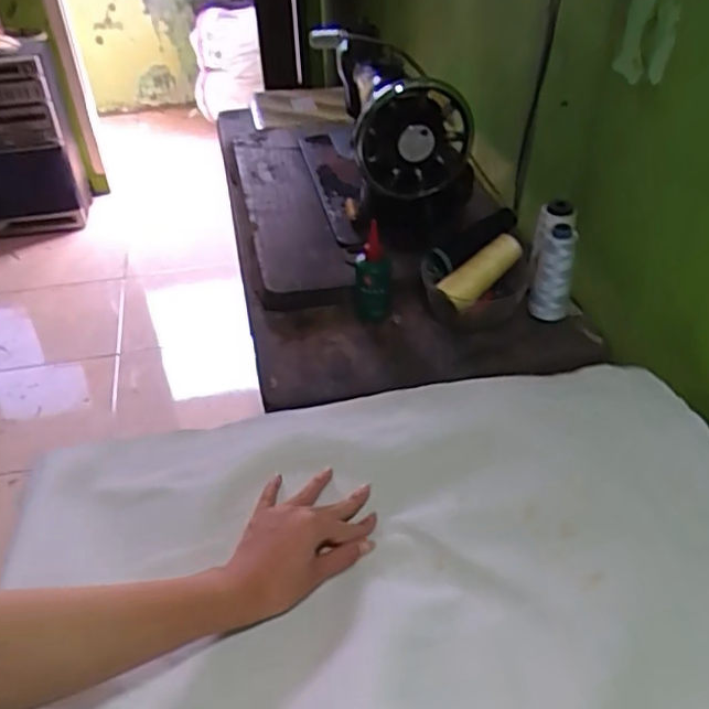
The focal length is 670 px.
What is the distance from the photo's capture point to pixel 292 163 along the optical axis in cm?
109.0

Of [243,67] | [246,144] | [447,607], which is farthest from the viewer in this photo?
[243,67]

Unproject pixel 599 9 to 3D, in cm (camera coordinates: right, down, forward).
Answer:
(26.5, -37.3, 72.8)

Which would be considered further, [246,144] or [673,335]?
[246,144]

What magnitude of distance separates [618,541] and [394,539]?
0.18 m

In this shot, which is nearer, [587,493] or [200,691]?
[200,691]

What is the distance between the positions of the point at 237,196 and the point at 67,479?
1.880ft

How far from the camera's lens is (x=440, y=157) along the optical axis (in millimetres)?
779

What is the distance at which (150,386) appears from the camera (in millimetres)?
1868

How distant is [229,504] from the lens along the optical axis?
1.945 ft

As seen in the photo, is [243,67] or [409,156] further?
[243,67]

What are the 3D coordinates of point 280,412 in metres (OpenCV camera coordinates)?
(-0.073, 0.058, 0.667)

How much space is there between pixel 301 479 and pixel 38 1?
2408 millimetres

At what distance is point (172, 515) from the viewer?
0.59 metres

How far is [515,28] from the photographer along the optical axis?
126.1 cm

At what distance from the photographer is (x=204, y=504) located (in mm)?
595

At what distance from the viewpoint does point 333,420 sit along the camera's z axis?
654mm

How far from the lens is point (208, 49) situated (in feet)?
8.08

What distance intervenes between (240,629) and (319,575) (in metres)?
0.07

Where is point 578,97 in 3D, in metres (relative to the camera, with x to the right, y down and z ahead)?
(0.268, -0.307, 0.805)

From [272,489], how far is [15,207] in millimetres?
2072

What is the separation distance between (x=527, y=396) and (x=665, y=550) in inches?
7.36

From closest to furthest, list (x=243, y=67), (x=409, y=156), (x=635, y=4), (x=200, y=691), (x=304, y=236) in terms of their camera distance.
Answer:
(x=200, y=691) < (x=635, y=4) < (x=409, y=156) < (x=304, y=236) < (x=243, y=67)
